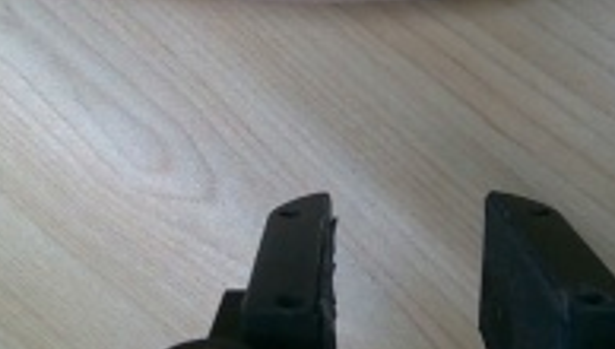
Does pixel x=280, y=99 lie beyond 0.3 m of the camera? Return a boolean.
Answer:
false
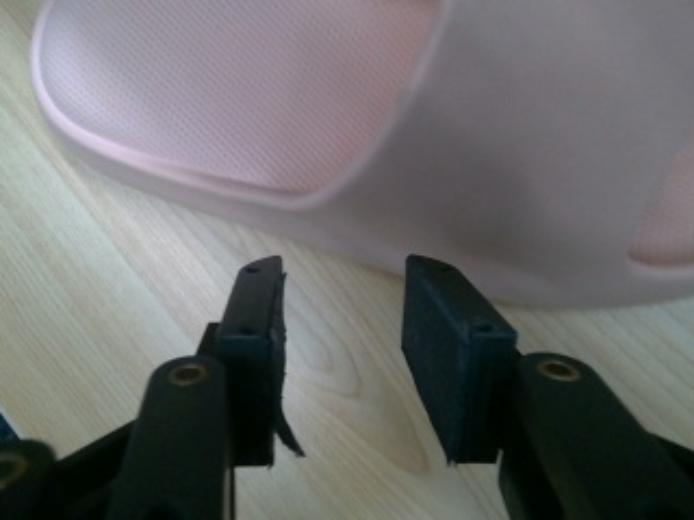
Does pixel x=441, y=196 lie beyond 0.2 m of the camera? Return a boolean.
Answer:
false
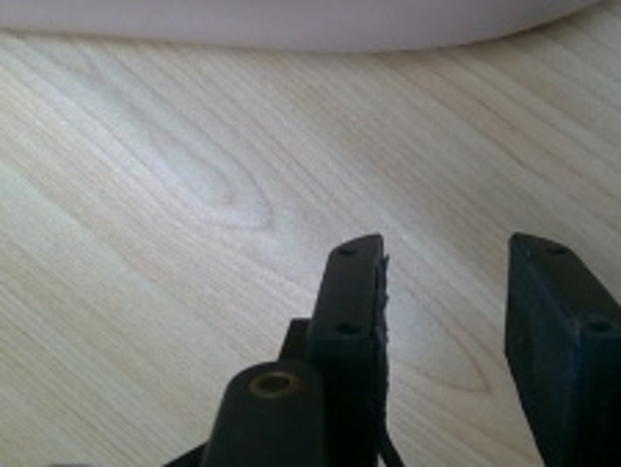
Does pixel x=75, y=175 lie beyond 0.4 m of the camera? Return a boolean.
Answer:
false
